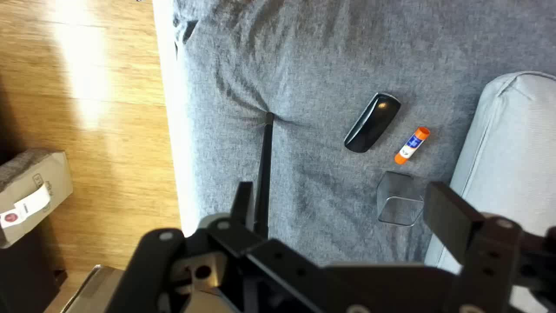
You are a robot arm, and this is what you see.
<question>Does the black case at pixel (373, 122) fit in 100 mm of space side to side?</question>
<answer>yes</answer>
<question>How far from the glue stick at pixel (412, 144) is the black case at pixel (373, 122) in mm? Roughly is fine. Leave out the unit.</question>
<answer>114</answer>
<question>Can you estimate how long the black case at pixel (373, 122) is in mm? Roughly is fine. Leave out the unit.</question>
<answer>155</answer>
